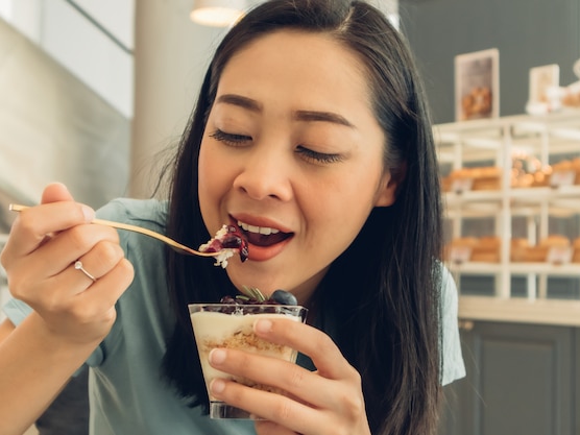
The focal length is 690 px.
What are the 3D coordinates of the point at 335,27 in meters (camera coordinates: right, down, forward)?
(0.09, -0.36, 1.30)

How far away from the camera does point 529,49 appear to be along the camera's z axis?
6023 millimetres

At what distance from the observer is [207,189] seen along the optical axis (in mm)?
1210

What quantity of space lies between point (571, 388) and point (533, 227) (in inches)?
47.2

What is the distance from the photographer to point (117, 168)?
6076 mm

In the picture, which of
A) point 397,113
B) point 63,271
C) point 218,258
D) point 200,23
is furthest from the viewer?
point 200,23

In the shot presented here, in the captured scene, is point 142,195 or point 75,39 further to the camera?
point 75,39

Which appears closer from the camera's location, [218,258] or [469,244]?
[218,258]

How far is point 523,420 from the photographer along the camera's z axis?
395cm

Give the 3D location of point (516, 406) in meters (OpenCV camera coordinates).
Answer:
(1.31, 1.09, 4.00)

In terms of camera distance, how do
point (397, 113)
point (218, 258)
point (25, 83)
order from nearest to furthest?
1. point (218, 258)
2. point (397, 113)
3. point (25, 83)

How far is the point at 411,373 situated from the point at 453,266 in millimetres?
3304

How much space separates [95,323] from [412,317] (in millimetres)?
742

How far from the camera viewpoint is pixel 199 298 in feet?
4.49

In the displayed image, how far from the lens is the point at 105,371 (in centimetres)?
133

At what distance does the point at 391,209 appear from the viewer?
1.51 m

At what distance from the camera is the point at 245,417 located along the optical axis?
40.7 inches

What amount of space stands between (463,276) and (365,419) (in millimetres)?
5395

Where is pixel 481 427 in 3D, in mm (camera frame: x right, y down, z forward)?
(1146, 1255, 4141)

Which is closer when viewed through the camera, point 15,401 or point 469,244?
point 15,401

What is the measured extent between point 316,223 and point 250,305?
0.26 m

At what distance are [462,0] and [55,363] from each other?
6.21 meters

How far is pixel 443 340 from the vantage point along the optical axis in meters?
1.71
